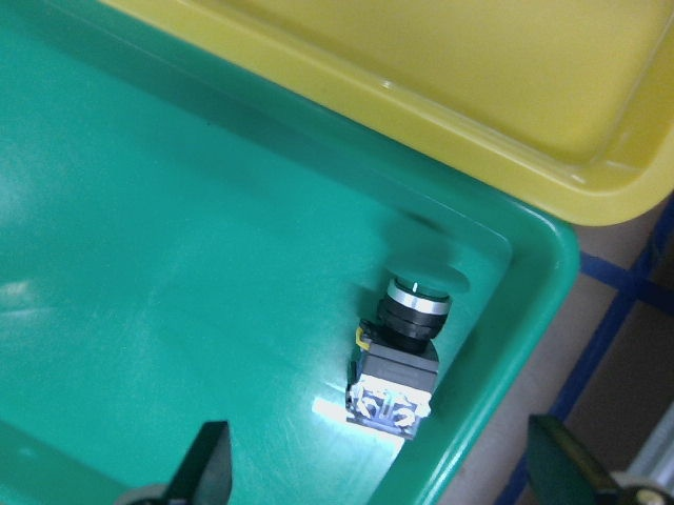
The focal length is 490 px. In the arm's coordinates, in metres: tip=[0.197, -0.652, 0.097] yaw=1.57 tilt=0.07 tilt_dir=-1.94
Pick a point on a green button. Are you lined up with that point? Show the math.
Green button: pixel (407, 352)
Going straight down, the gripper lands at: (375, 373)
Gap right in the image ~ 0.014 m
Gap up in the image ~ 0.009 m
Image right, in the arm's axes = (cos(yaw), sin(yaw)) = (cos(1.57), sin(1.57)) = (0.001, 1.000)
Image up, in the arm's axes = (-sin(yaw), cos(yaw)) = (-1.000, 0.001)
Move = gap right * image right + gap up * image up = 0.014 * (0.001, 1.000) + 0.009 * (-1.000, 0.001) = (-0.009, 0.014) m
Goal = tip + move = (0.197, -0.652) + (-0.009, 0.014) = (0.188, -0.638) m
Length of the move = sqrt((-0.009)**2 + 0.014**2) = 0.017 m
Lined up (within 0.02 m)? 0.017 < 0.02, so yes
